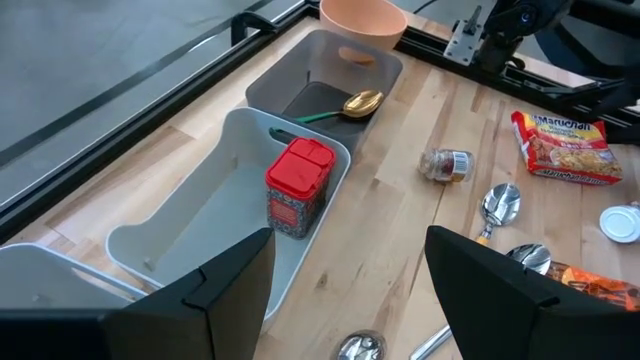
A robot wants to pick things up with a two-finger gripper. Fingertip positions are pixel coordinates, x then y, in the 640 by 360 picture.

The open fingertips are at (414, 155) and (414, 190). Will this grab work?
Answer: No

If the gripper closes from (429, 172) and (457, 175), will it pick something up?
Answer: No

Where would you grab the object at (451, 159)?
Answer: [[420, 149], [463, 196]]

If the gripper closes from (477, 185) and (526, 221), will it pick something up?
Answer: Yes

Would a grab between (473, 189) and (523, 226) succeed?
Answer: Yes

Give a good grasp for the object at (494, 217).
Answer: [[475, 198], [520, 216]]

